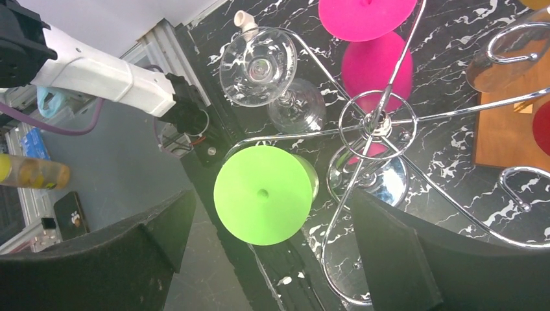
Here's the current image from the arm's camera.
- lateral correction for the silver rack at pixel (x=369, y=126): Right.
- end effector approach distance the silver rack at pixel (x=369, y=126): 0.07 m.
